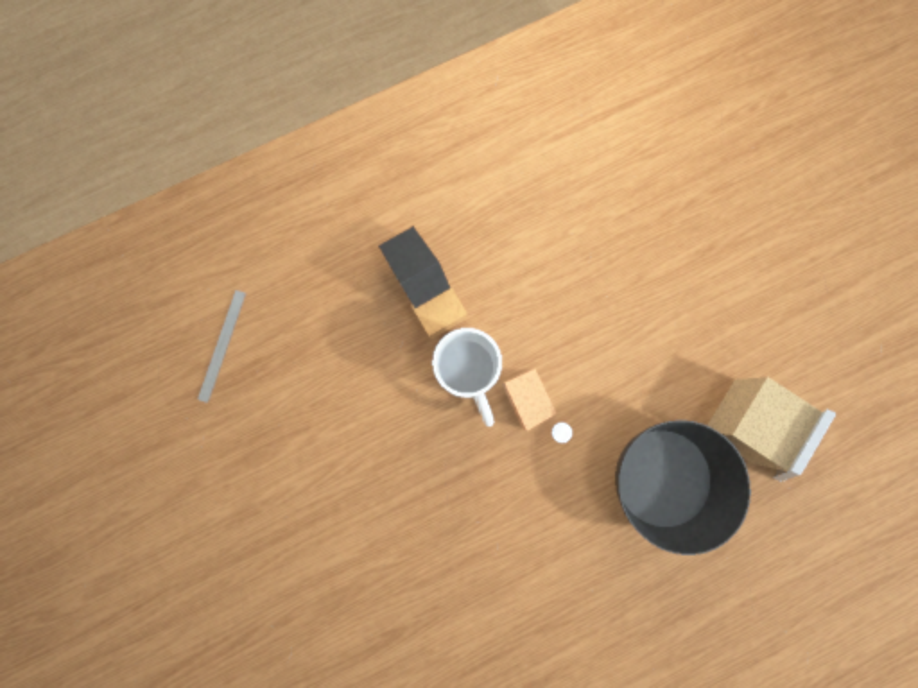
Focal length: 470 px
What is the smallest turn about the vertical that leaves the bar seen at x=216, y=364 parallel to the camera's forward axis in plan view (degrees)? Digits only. 17
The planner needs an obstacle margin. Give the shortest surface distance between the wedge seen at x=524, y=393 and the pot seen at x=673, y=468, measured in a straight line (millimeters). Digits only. 84
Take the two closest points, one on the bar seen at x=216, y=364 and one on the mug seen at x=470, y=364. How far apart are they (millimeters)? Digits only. 251
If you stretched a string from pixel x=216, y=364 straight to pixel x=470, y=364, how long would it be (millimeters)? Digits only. 307
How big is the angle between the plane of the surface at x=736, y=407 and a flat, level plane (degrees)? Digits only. 90
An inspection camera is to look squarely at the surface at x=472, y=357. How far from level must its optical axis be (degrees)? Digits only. 90
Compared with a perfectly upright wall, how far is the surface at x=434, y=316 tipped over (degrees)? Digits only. 90
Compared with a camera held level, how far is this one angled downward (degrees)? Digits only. 83
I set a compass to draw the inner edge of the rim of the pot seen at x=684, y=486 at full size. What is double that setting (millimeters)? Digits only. 135
